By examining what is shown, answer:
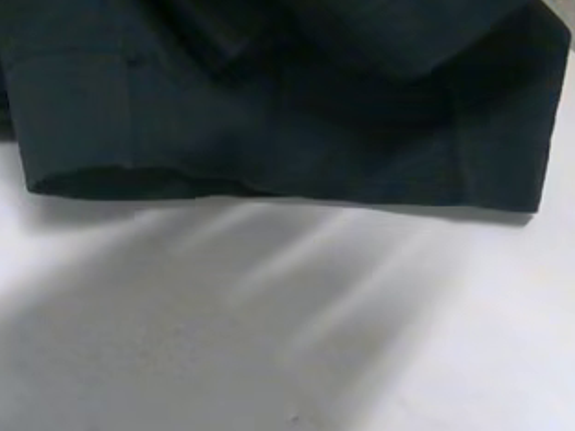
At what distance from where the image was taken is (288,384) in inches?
8.27

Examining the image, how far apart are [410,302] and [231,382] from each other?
8.8 centimetres

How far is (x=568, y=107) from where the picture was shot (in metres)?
0.530

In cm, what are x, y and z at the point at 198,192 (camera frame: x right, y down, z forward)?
(-3.1, -0.8, 25.1)

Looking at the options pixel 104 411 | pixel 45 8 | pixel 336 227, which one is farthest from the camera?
pixel 336 227

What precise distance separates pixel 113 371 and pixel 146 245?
0.047 m

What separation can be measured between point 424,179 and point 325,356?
119 millimetres

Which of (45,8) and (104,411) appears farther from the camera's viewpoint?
(45,8)

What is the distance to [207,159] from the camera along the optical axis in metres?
0.253

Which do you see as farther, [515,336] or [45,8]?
[515,336]

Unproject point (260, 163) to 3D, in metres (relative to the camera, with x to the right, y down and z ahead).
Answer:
(-0.010, -0.020, 0.269)

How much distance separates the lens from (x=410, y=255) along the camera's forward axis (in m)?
0.285

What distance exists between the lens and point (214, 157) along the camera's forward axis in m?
0.256

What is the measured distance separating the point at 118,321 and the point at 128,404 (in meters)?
0.025

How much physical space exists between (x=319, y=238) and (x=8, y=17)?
127 millimetres

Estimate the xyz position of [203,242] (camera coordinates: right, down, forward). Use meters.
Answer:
(-0.027, 0.008, 0.235)

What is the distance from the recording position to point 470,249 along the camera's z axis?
311 mm

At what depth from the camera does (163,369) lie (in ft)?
0.634

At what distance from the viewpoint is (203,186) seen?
0.254 metres

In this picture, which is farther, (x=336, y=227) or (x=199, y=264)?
(x=336, y=227)

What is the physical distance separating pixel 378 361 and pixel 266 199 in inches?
2.86

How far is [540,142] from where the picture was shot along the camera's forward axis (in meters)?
0.335

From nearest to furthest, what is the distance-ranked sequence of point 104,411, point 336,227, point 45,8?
point 104,411, point 45,8, point 336,227
